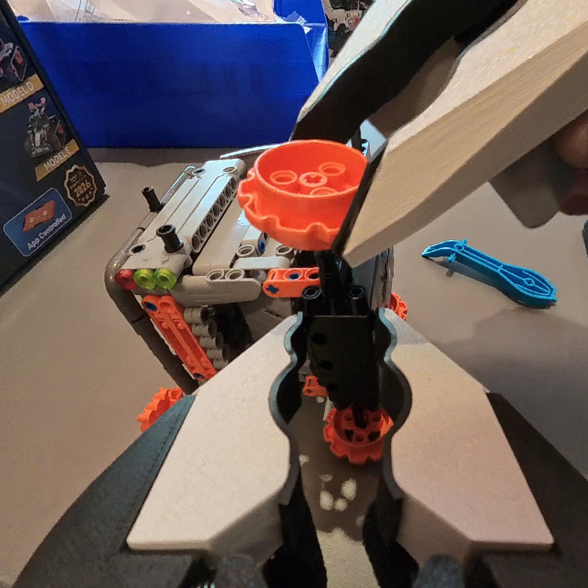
The black beam assembly seen at (x=343, y=356) and the blue bin seen at (x=175, y=82) differ in depth, and the closer of them is the black beam assembly.
Checking the small orange gear seen at (x=356, y=434) against the large orange toothed wheel seen at (x=303, y=192), the farther from the camera turns out to be the small orange gear.
The z-distance from the camera to pixel (x=216, y=174) is 0.20 meters.
The photo places pixel (x=466, y=226) at a depth of 0.32 meters.
The distance from the camera to pixel (x=384, y=494) is 0.07 meters.
The distance between the lens and pixel (x=359, y=12) is 1.52 meters.
